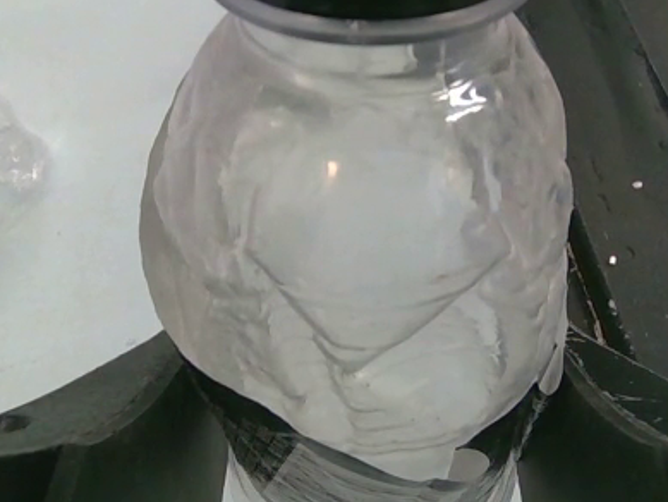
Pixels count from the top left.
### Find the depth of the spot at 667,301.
26.5 cm

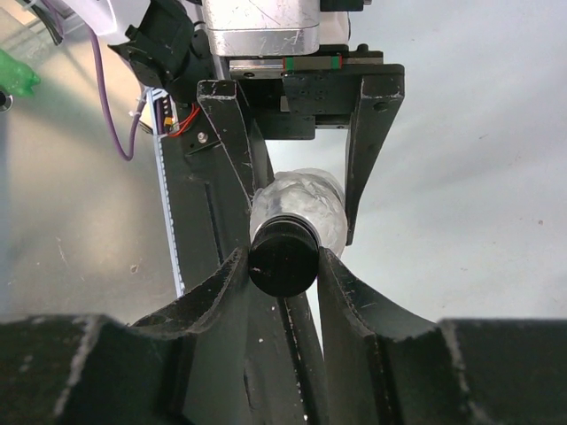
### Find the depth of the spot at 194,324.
7.0 cm

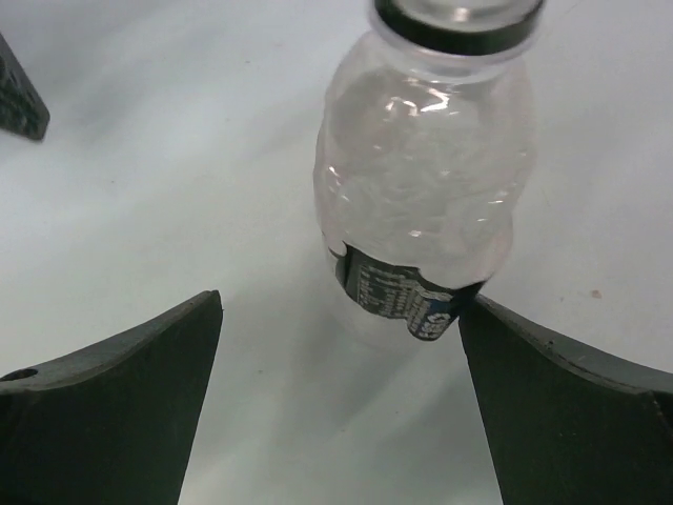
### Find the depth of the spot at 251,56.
29.0 cm

